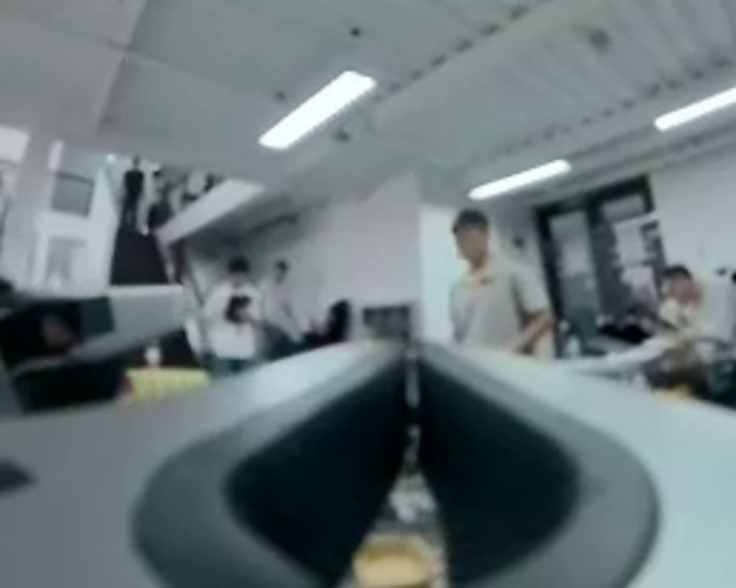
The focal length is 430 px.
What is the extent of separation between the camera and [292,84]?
2.980 meters

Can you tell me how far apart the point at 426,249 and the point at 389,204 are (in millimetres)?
759

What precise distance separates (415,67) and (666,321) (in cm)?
273.9

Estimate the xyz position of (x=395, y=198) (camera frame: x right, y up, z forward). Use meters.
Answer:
(0.310, 1.092, 4.917)

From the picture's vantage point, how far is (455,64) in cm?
257.0

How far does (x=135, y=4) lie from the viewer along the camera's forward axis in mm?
1804

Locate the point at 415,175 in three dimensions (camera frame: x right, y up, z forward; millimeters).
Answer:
(527, 1315, 4703)

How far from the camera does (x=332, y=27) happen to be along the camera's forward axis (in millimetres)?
2289

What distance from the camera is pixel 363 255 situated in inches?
207.61

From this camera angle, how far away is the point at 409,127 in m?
3.785

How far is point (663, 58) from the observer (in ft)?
8.474

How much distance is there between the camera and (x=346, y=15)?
2186mm

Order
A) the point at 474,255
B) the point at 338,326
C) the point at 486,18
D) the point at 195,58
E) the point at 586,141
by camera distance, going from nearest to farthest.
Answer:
the point at 474,255
the point at 486,18
the point at 195,58
the point at 586,141
the point at 338,326

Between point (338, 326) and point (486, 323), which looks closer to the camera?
point (486, 323)

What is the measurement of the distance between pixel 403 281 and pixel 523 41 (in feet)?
9.852

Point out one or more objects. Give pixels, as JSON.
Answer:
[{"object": "tan container", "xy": [392, 569]}]

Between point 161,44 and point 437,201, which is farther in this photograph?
point 437,201

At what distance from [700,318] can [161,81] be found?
403.2 cm
